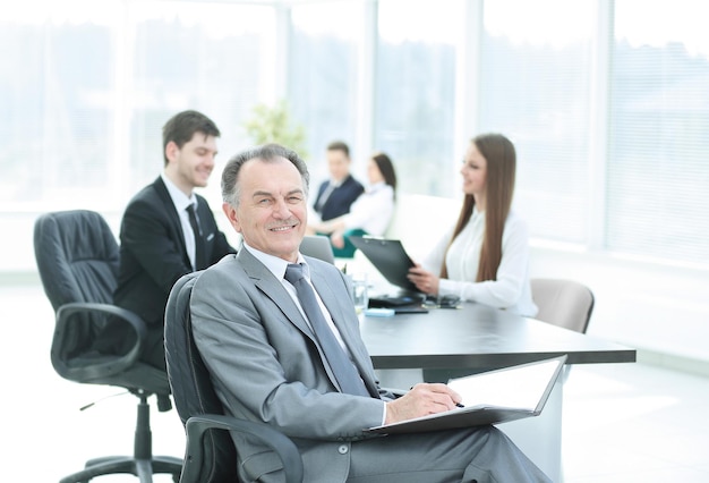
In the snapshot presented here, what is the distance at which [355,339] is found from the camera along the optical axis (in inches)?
113

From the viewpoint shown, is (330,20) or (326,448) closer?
(326,448)

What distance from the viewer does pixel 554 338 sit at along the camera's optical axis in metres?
3.61

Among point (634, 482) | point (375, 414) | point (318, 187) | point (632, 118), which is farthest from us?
point (318, 187)

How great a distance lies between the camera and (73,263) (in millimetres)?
4340

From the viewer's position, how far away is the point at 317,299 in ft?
9.41

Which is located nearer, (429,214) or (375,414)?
(375,414)

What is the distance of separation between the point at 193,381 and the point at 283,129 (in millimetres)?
8661

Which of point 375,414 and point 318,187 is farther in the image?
point 318,187

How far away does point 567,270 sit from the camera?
7961 millimetres

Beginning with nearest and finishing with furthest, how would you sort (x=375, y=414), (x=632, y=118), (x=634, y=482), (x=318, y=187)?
1. (x=375, y=414)
2. (x=634, y=482)
3. (x=632, y=118)
4. (x=318, y=187)

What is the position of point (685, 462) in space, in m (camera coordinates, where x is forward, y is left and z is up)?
(4.92, -1.56, -1.04)

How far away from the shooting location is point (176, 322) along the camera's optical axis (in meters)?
2.64

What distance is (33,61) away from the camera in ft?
35.6

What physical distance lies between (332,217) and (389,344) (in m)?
6.60

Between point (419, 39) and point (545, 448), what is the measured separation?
23.5ft

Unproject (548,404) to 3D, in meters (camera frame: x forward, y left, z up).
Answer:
(3.43, -0.64, -0.54)

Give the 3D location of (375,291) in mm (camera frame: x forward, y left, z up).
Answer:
(4590, -92, -222)

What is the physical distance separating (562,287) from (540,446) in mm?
1297

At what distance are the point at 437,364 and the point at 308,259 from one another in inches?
22.5

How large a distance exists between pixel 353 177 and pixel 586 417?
16.5 feet

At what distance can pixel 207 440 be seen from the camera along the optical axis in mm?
2621

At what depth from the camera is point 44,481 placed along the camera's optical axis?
14.7 ft
